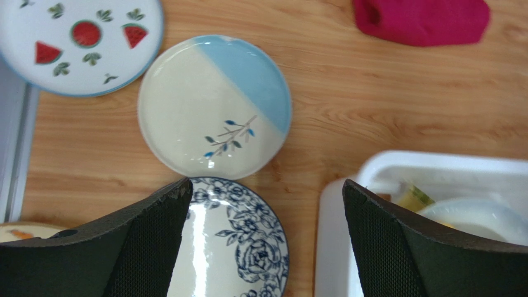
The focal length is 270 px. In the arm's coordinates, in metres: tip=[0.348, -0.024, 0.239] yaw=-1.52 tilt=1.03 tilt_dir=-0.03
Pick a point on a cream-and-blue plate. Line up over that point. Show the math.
Cream-and-blue plate: pixel (214, 105)
Spot straight below the gripper: (245, 189)
Error right in the image ≈ -0.046 m
Error up in the image ≈ 0.115 m
Image right, in the arm's axes = (cos(yaw), sin(yaw)) = (cos(-1.52), sin(-1.52)) = (0.051, -0.999)
Image up, in the arm's axes = (-sin(yaw), cos(yaw)) = (0.999, 0.051)
Move = error right * image right + error up * image up = -0.046 * (0.051, -0.999) + 0.115 * (0.999, 0.051) = (0.113, 0.052) m
Goal = tip + move = (0.348, -0.024) + (0.113, 0.052) = (0.461, 0.028) m
Distance to move = sqrt(0.113^2 + 0.052^2) = 0.124 m
Lined up before moving (within 0.02 m)? 0.124 >= 0.02, so no
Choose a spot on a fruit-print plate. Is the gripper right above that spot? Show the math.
Fruit-print plate: pixel (81, 43)
Spot straight below the gripper: (245, 189)
Error right in the image ≈ -0.229 m
Error up in the image ≈ 0.192 m
Image right, in the arm's axes = (cos(yaw), sin(yaw)) = (cos(-1.52), sin(-1.52)) = (0.051, -0.999)
Image up, in the arm's axes = (-sin(yaw), cos(yaw)) = (0.999, 0.051)
Move = error right * image right + error up * image up = -0.229 * (0.051, -0.999) + 0.192 * (0.999, 0.051) = (0.180, 0.239) m
Goal = tip + move = (0.348, -0.024) + (0.180, 0.239) = (0.528, 0.215) m
Distance to move = sqrt(0.180^2 + 0.239^2) = 0.299 m
Lined up (within 0.02 m)? 0.299 >= 0.02, so no
